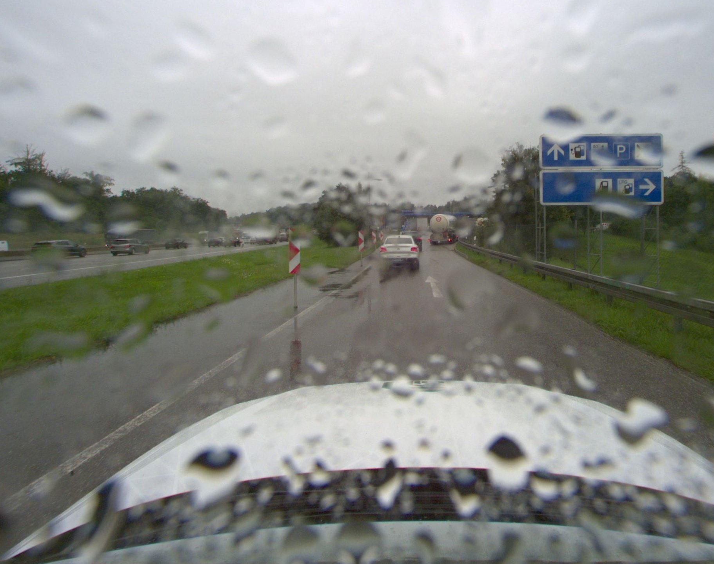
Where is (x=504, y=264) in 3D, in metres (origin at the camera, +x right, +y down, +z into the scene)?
(6.70, -0.76, 16.46)

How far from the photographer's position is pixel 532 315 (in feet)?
22.6

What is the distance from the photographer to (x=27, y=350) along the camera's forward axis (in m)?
5.80

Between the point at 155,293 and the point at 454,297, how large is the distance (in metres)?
8.75

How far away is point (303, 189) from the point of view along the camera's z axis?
8.52 metres

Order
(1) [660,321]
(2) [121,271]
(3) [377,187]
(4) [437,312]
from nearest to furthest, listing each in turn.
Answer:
1. (1) [660,321]
2. (4) [437,312]
3. (2) [121,271]
4. (3) [377,187]

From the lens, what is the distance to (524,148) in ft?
42.4

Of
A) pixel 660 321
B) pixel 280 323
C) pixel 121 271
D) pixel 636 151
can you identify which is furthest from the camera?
pixel 121 271

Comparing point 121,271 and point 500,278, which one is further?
point 121,271

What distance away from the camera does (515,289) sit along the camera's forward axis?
33.3 feet

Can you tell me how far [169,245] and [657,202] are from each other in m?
61.8

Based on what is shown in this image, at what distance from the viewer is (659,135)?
11.9 meters

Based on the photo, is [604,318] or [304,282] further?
[304,282]

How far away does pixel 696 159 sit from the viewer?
11.3 meters

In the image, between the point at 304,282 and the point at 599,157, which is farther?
the point at 599,157

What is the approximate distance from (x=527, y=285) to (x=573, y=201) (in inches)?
181

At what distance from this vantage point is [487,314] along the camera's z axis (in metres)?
7.17

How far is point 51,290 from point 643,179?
60.9ft

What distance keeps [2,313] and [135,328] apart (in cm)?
366

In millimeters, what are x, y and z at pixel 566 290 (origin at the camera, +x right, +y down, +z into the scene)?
(5208, 214, 8851)

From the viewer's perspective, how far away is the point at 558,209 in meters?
29.5

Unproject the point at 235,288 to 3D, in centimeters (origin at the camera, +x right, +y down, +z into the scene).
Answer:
(-327, 12, 1126)

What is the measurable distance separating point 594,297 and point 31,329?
10595 millimetres
